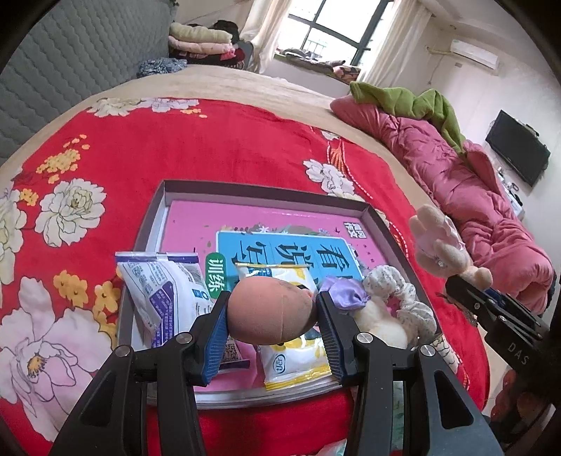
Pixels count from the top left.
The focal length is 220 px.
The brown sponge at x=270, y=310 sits 100 mm from the camera.
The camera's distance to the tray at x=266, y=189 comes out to 270 mm.
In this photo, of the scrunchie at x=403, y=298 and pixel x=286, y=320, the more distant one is the scrunchie at x=403, y=298.
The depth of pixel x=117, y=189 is 211 mm.
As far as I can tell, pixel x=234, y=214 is 259 mm from the camera.
